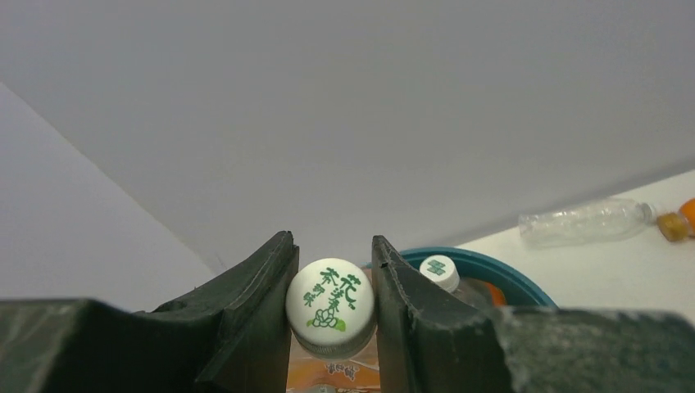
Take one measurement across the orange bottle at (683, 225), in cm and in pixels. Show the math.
Real span: about 3.8 cm
Edge pixels: (676, 212), (689, 235)
Span in pixels = sqrt((689 - 676)^2 + (235 - 212)^2) = 26 px
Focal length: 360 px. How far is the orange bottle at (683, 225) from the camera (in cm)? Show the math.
Distance = focal length * real span / span in pixels = 360 * 3.8 / 26 = 52.6 cm
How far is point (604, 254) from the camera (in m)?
0.565
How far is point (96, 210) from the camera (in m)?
0.500
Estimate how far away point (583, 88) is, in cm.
50.7
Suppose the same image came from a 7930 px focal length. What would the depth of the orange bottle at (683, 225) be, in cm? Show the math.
Distance = focal length * real span / span in pixels = 7930 * 3.8 / 26 = 1159.0 cm
